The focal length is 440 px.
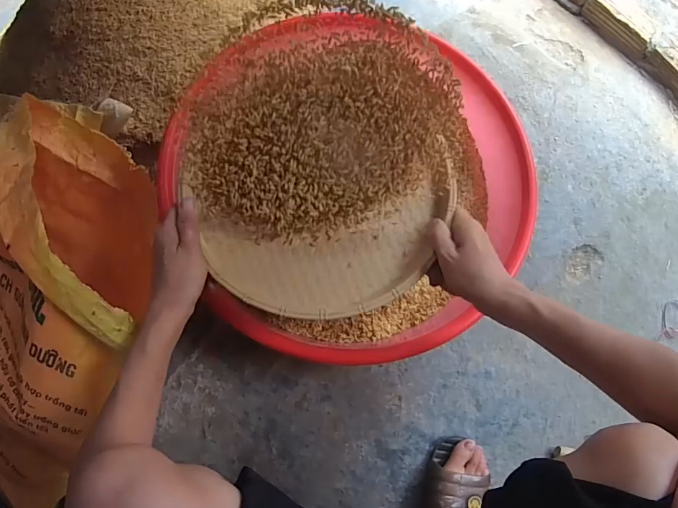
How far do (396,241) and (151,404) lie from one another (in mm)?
276

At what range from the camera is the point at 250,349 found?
1.946ft

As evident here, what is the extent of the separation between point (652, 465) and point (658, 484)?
0.052ft

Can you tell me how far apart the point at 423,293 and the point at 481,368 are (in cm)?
16.6

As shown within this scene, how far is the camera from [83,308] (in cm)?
35.1

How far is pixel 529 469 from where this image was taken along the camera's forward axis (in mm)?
275

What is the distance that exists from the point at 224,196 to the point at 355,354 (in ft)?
0.721

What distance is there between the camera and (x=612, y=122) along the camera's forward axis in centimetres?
71.9

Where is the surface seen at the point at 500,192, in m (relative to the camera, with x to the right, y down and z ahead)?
(0.222, -0.086, 0.575)

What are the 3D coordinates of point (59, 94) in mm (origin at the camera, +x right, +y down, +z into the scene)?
(-431, -252, 554)

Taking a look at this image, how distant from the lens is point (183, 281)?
1.195ft

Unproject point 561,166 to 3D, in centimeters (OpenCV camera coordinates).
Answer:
(38.5, -15.4, 68.5)

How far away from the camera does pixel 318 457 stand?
0.557 m

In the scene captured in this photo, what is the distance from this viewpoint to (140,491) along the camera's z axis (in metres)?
0.210

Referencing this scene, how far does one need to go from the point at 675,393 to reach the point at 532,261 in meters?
0.393

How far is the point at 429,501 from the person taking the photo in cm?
52.5

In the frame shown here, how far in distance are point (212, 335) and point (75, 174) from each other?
0.293 meters

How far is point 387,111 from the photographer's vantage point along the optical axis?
0.336m
